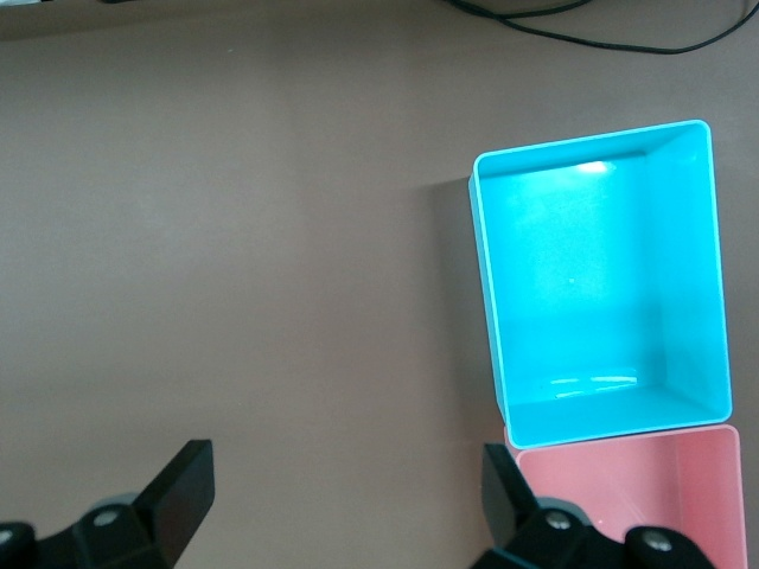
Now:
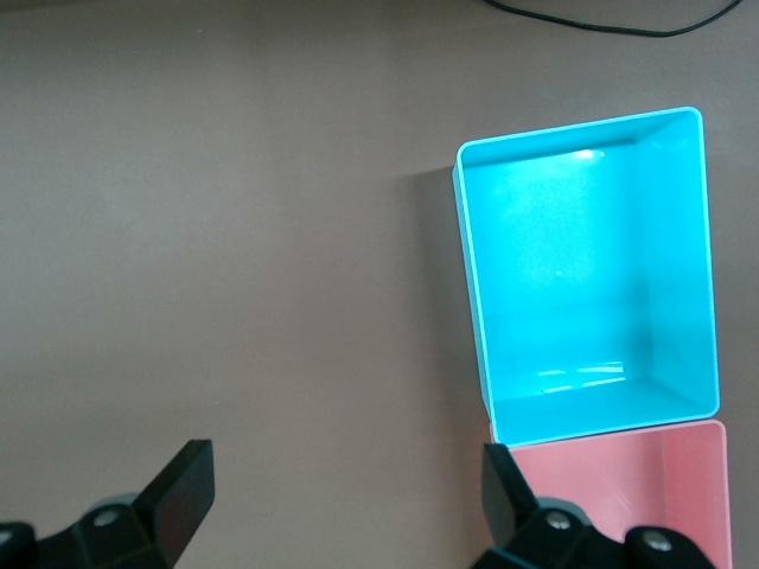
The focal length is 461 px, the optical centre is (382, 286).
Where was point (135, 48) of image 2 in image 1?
[169, 66]
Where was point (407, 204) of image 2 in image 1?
[424, 213]
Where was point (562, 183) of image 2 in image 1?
[575, 193]
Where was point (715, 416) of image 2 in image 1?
[728, 421]
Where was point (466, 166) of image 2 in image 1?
[482, 177]
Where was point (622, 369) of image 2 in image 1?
[634, 375]
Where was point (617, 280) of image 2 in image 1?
[629, 288]
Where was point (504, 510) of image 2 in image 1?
on the gripper
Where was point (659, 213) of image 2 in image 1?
[670, 223]
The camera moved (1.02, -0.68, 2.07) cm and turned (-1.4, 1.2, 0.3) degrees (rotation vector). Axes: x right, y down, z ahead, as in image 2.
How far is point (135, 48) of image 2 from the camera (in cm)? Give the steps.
In image 1: (169, 66)
Lens distortion: small
Without the rotation = (169, 66) rotated by (1.4, -1.2, -0.3) degrees = (153, 51)
Parallax in x = 153 - 135 = 18 px
Pixels from centre = 153 - 382 = -229 px
Depth = (focal length * move right - pixels from centre * move ahead) / parallax = (461 * 1.02 - (-229) * 2.07) / 18 = (470.22 - (-474.03)) / 18 = 944.25 / 18 = 52.5 cm
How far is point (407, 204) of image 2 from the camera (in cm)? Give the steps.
In image 1: (424, 213)
Lens distortion: small
Without the rotation = (424, 213) rotated by (1.4, -1.2, -0.3) degrees = (414, 201)
Parallax in x = 414 - 407 = 7 px, too small to triangulate
Estimated depth ≈ 54.9 cm
